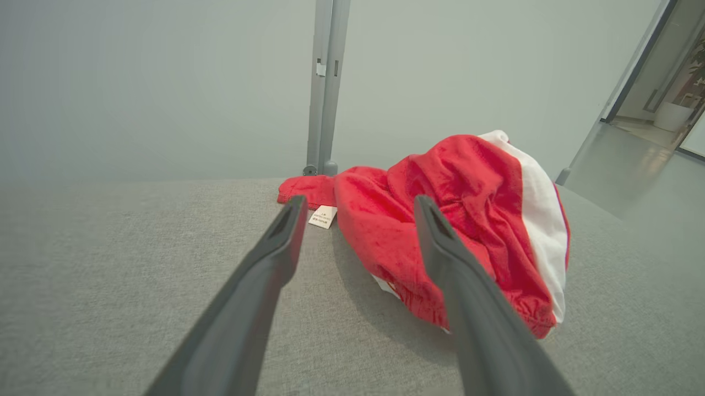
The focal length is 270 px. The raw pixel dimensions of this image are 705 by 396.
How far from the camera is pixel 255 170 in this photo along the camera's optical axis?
2.292ft

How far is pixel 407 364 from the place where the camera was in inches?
7.72

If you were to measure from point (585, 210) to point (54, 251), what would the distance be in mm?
736

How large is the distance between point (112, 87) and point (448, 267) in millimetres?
710

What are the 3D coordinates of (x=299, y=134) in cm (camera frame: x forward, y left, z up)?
(68.2, 13.3, 14.1)

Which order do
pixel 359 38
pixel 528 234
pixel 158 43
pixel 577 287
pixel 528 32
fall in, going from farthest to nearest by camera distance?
pixel 528 32
pixel 359 38
pixel 158 43
pixel 577 287
pixel 528 234

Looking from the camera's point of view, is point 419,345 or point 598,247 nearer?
point 419,345

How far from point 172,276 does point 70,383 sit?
3.53 inches

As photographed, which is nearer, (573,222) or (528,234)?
(528,234)

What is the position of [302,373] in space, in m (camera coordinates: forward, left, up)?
(0.182, 0.035, -0.126)

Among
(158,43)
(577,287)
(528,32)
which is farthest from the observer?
(528,32)

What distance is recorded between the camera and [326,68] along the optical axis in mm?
625

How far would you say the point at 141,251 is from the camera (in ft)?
0.807

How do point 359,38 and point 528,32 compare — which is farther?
point 528,32

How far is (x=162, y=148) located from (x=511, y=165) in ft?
2.263

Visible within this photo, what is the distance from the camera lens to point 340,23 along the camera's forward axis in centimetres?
58.4

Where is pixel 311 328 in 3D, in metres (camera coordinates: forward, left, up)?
(0.209, 0.032, -0.108)

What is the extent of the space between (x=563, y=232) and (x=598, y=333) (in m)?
0.132

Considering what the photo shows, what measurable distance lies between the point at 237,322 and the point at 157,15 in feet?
2.114

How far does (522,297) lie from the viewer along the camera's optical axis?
18.9 centimetres

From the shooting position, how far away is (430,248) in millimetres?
85

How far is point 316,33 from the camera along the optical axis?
57.6 cm

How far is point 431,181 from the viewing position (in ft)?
0.741
